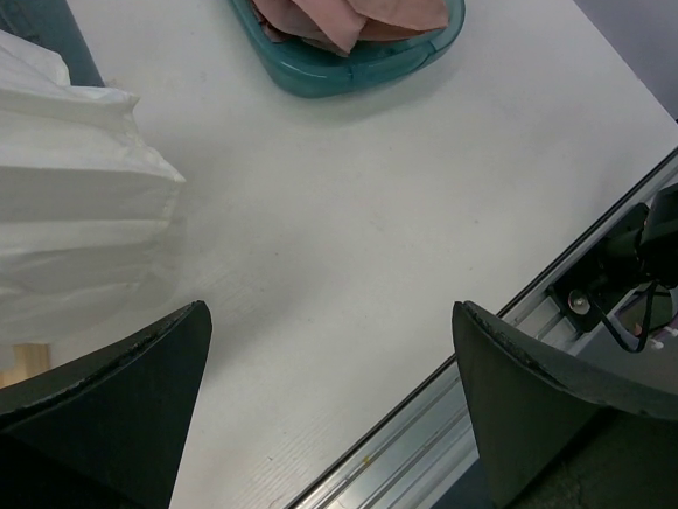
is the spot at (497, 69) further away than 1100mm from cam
nope
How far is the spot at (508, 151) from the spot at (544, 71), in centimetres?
14.8cm
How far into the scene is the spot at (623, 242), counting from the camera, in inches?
19.8in
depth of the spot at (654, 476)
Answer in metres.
0.054m
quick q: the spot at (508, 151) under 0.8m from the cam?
yep
